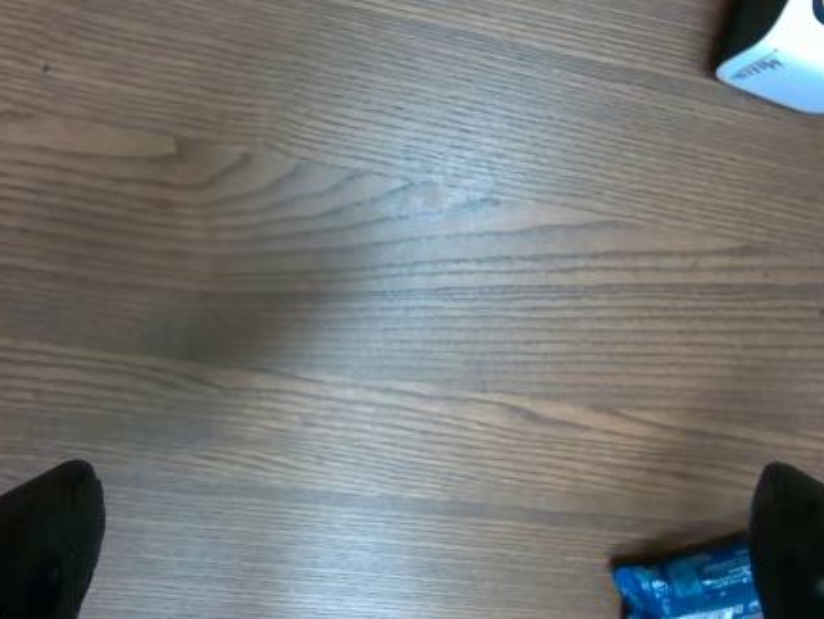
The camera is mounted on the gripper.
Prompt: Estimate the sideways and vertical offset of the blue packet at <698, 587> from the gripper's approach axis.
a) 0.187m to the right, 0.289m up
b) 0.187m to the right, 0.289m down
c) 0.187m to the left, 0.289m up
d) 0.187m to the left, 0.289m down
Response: b

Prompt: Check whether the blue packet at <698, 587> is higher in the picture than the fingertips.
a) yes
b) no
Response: b

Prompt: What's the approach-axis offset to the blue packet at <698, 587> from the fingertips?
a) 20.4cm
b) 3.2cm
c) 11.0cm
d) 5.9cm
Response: a

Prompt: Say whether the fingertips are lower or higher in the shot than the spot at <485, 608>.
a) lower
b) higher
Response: b

